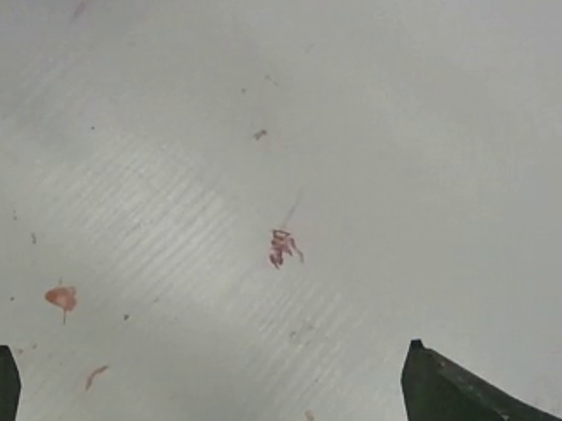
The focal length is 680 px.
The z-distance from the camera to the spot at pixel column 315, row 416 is 261 millimeters.
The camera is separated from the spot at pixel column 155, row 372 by 262 millimeters.
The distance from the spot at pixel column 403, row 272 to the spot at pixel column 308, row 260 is 39 millimeters.
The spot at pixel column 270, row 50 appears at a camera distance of 301 millimeters.
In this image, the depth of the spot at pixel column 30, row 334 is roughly 264 millimeters.
